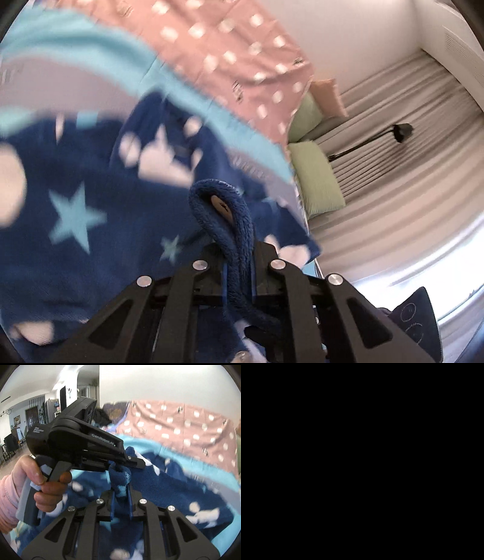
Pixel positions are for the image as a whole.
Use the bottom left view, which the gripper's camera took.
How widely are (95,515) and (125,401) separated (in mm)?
1421

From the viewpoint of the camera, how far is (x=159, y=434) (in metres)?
0.737

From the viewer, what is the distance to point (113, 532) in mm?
136

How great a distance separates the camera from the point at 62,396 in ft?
8.187

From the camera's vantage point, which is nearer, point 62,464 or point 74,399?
point 62,464

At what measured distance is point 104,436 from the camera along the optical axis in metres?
0.084

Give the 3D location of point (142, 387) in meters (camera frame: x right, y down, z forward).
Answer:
(0.310, -1.031, 0.986)

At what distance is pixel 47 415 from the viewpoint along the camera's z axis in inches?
110.44

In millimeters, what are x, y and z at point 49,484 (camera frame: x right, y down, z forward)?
(-79, 27, 78)

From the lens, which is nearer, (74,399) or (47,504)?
(47,504)

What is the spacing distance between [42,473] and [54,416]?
4595mm

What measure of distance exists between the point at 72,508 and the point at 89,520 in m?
0.022

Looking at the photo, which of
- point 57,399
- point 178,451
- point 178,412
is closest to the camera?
point 178,451

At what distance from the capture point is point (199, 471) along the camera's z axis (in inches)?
16.46

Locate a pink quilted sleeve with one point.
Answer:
[7, 499]

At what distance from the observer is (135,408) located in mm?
1052

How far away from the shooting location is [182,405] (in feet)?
2.428

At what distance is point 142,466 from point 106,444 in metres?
0.090
